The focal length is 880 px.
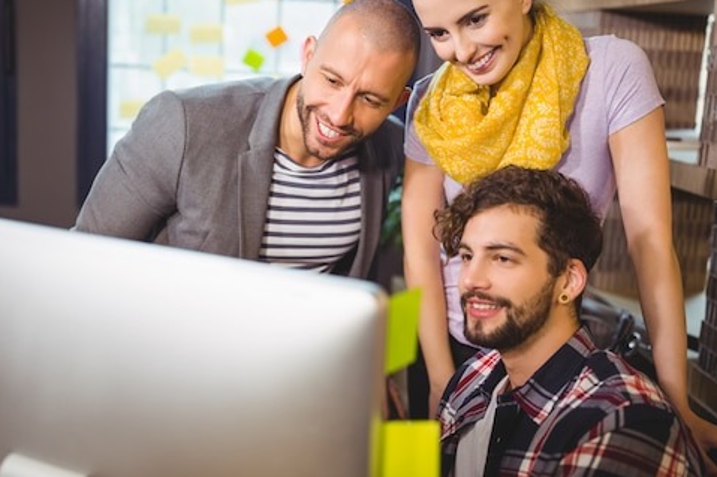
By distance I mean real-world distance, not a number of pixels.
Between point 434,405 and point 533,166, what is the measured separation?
464mm

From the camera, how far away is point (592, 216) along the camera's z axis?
1.35m

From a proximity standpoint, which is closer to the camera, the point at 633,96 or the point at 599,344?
the point at 633,96

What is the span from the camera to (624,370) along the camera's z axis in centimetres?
114

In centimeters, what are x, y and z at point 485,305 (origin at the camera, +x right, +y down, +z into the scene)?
(18, 10, 126)

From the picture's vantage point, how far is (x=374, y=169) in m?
1.61

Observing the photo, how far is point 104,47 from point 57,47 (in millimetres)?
177

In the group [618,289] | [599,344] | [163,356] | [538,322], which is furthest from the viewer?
[618,289]

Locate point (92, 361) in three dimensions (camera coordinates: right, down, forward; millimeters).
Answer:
(-206, 95, 674)

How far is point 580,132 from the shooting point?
1.45 metres

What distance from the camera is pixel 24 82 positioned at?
3.44m

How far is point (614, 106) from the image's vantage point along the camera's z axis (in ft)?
4.60

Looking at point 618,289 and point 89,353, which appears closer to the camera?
point 89,353

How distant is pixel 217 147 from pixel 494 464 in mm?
693

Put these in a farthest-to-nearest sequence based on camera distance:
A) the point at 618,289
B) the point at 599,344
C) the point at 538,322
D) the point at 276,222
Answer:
the point at 618,289, the point at 599,344, the point at 276,222, the point at 538,322

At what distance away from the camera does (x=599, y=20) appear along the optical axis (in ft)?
7.72

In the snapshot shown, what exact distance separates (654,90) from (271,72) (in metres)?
2.50

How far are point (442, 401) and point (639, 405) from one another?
1.55 feet

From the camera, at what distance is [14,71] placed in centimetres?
342

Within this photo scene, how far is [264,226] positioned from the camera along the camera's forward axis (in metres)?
1.52

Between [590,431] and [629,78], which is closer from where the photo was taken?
[590,431]

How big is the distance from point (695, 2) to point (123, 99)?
96.6 inches

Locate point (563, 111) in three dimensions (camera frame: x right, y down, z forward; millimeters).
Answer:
(332, -206, 1419)
